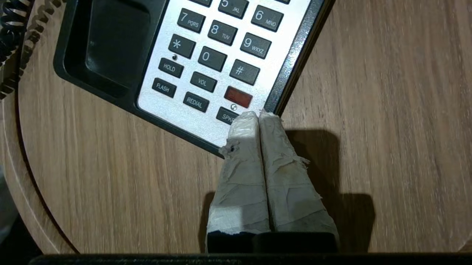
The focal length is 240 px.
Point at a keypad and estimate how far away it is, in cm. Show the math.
Location: (222, 32)
Edges: (210, 28), (234, 37)
Size in the image = √((234 - 210)² + (37 - 28)²) = 26 px
Real size ≈ 1.5 cm
Depth = focal length × real size / size in the image = 240 × 1.5 / 26 = 13.8 cm
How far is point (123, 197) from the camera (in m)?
0.183
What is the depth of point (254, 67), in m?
0.131
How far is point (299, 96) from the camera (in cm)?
16.1
